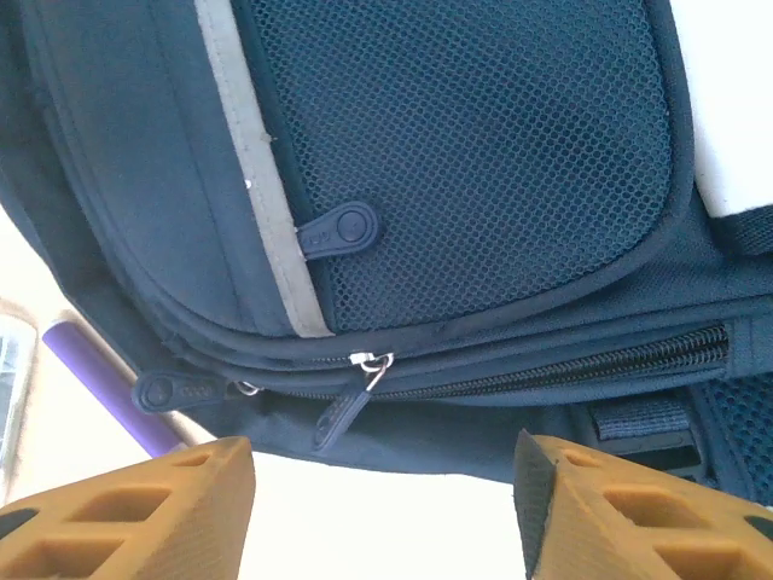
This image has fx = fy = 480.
In the direction the fingers point, how far is the large navy fabric backpack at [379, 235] ahead of the jaws?
(a) 1.7 cm (b) 5.0 cm (c) 2.9 cm
b
Using the camera on the wrist, should the hand be nudged up or down to point right at the large navy fabric backpack?
(a) down (b) up
b
